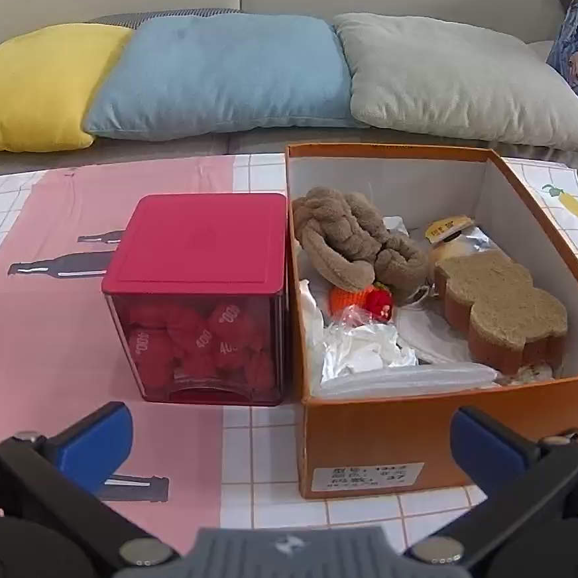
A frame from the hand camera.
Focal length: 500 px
the pink box seen at (195, 276) aperture needed (centimeters): 12
the brown plush toy real-world length (centimeters): 12
camera depth of the orange cardboard box seen at (354, 446) (centimeters): 27
the pink box seen at (195, 276) vs the brown plush toy nearer: pink box
